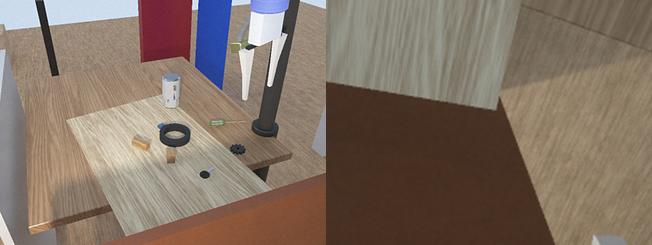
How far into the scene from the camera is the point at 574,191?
1.466 m

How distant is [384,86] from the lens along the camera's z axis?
370 millimetres

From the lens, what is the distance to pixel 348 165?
0.533m

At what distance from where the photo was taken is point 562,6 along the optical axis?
0.356 m

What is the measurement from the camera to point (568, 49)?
4.050 feet

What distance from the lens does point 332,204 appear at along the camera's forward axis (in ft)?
1.477

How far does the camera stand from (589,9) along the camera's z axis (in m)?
0.359

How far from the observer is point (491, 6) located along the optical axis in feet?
1.143

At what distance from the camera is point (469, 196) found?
1.884ft
